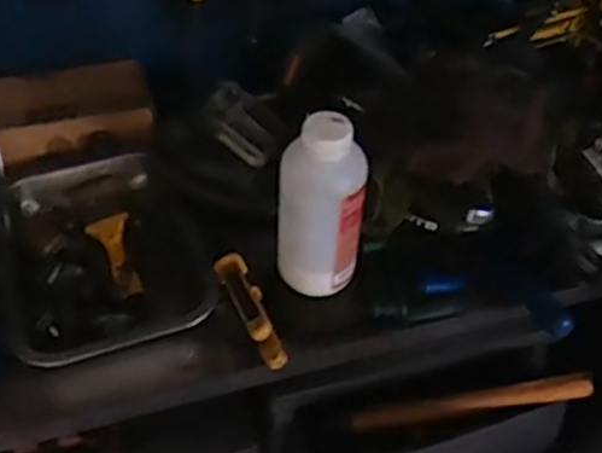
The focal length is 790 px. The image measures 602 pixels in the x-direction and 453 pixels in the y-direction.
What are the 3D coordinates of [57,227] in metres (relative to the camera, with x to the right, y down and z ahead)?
(-0.252, 0.001, 0.828)

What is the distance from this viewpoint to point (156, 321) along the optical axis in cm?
73.1

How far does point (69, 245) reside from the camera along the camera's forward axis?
0.806m

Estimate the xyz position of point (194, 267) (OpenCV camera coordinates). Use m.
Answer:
(-0.102, 0.039, 0.766)

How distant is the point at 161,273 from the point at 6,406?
0.183m

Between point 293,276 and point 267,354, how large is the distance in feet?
0.270

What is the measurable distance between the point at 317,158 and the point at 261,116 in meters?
0.292

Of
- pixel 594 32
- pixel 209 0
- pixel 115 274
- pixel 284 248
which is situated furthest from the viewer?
pixel 594 32

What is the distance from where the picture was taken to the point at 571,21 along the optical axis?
1.042 meters

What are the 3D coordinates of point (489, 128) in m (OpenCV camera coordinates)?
(0.189, -0.098, 0.791)

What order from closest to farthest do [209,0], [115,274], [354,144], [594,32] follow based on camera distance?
[354,144] < [115,274] < [209,0] < [594,32]

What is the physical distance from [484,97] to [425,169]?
0.113 metres

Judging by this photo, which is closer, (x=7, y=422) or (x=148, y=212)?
(x=7, y=422)

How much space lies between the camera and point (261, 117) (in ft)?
2.951

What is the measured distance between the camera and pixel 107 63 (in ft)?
2.915

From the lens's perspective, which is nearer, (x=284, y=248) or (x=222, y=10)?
(x=284, y=248)

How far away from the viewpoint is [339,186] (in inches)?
25.05

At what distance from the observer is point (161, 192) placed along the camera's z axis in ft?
2.781

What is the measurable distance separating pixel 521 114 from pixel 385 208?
17.4 centimetres

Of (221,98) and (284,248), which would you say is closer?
(284,248)

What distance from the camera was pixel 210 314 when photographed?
751mm

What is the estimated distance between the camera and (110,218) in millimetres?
830

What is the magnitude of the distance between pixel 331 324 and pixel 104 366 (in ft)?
0.686
